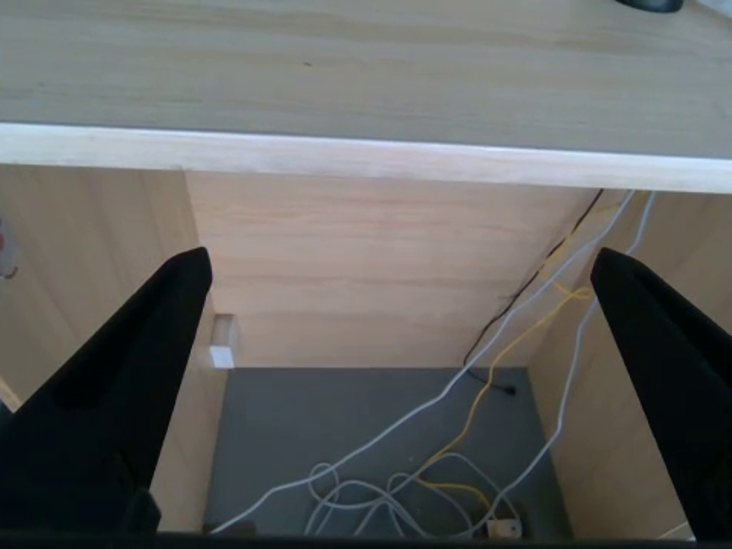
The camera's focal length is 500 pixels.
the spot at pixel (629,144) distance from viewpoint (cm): 23.2
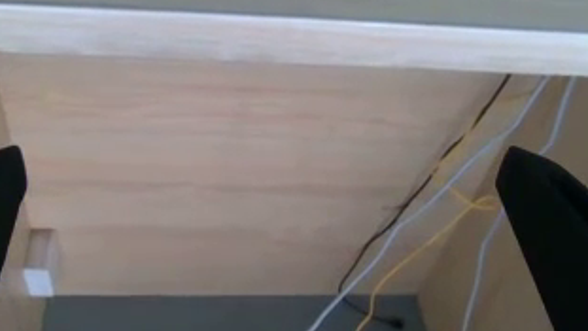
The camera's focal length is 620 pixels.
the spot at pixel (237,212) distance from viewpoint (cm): 102.3
